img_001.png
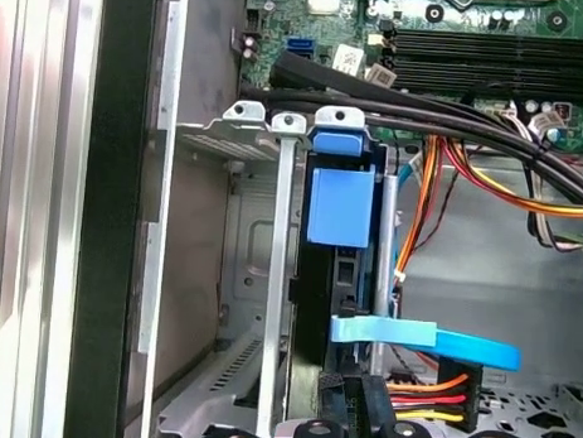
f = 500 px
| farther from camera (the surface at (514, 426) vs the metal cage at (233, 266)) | the metal cage at (233, 266) |
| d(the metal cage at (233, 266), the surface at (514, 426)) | 191 mm |
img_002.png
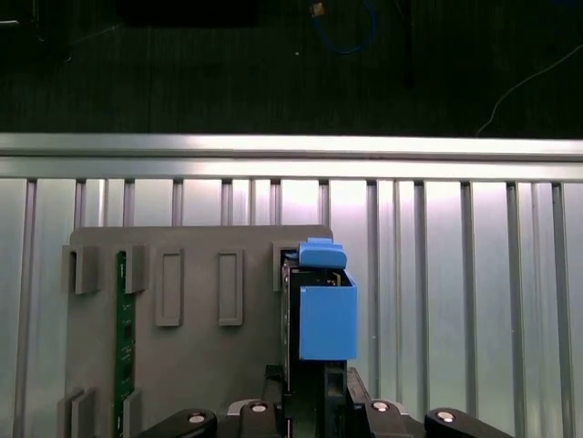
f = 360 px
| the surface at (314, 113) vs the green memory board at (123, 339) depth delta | 855 mm |
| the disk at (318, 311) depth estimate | 124 mm |
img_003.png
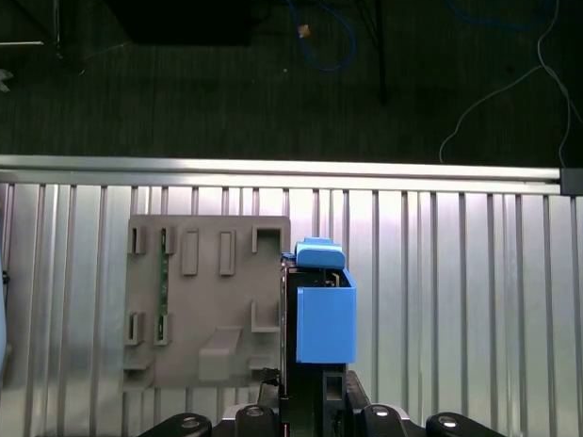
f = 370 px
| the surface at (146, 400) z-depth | 462 mm |
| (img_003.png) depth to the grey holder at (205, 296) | 467 mm |
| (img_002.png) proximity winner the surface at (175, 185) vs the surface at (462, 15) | the surface at (175, 185) |
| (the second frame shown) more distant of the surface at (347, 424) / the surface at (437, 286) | the surface at (437, 286) |
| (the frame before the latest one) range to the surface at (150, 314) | 275 mm |
